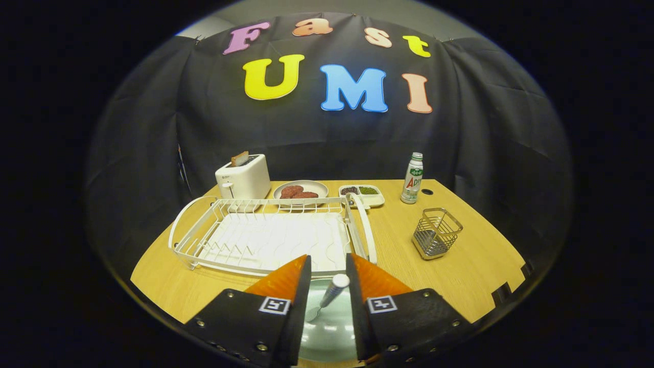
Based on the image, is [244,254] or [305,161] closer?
[244,254]

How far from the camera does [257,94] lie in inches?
25.07

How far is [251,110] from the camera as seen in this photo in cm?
67.0

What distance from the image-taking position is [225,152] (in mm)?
736

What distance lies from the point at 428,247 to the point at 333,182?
0.515 meters

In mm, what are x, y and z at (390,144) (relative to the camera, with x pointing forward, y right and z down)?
(820, 315, -279)

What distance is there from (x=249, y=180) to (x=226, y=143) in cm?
46.8

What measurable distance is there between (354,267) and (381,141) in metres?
0.819

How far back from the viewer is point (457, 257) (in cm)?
27.5

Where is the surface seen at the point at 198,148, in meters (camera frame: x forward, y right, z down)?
(0.692, -0.742, -0.272)

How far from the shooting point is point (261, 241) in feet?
1.216

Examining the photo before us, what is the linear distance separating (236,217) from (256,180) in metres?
0.153

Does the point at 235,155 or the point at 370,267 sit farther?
the point at 235,155

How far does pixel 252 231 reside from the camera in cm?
40.4

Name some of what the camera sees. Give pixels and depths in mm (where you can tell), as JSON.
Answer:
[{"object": "pale green plate", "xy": [327, 331]}, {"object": "wire basket", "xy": [437, 232]}, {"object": "dish rack", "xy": [265, 237], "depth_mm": 385}]

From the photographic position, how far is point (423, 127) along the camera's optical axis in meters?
0.782

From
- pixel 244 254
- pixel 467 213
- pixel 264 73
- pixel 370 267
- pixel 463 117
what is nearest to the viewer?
pixel 370 267

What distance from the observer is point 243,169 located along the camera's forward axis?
43.6 centimetres
